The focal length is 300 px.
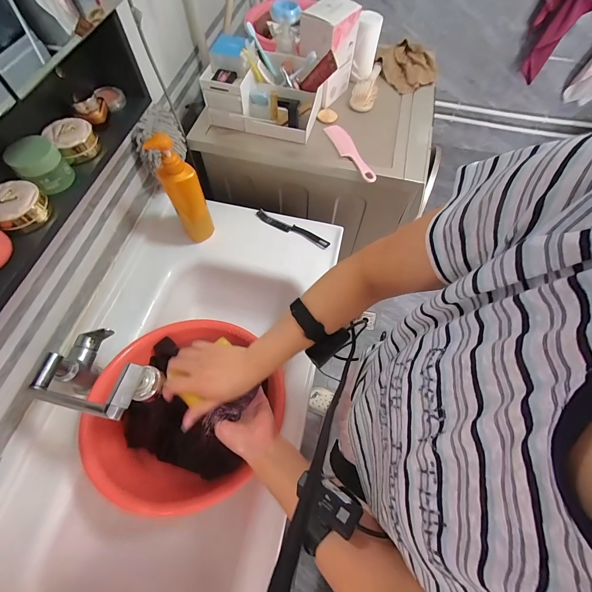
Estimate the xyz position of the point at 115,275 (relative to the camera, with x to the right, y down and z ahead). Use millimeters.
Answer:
(-430, -50, 726)

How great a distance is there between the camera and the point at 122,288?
29.37 inches

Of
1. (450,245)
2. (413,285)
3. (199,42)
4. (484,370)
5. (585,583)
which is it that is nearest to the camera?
(585,583)

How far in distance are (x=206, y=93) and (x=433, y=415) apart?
0.804 metres

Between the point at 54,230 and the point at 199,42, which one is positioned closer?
the point at 54,230

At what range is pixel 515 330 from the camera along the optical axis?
211 mm

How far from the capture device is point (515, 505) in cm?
18.7

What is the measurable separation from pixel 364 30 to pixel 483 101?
1.504 m

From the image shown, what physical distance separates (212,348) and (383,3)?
1751 mm

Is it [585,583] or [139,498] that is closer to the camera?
[585,583]

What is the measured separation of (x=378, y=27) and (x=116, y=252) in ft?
2.781

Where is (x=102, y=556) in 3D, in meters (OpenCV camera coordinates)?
(-0.355, 0.476, 0.558)

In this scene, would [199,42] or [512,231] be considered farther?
[199,42]

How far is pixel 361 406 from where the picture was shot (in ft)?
1.267

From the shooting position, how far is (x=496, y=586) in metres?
0.179

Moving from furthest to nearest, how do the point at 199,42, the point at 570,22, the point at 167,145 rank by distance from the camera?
the point at 570,22, the point at 199,42, the point at 167,145

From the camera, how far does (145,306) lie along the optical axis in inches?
30.41

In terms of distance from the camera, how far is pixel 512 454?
194mm

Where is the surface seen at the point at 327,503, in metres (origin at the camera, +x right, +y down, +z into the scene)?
(0.034, 0.224, 0.330)

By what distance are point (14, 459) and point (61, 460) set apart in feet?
0.238

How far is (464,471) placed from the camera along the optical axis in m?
0.218

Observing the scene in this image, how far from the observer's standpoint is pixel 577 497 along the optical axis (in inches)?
6.20

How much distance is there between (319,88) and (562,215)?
696mm
